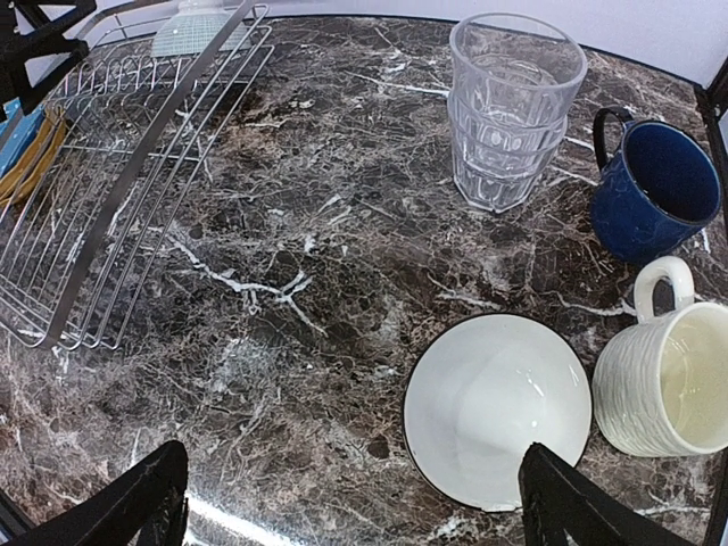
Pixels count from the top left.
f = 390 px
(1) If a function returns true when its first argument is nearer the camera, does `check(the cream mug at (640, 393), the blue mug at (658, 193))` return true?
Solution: yes
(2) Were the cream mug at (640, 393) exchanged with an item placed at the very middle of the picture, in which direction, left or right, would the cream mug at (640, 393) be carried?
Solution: left
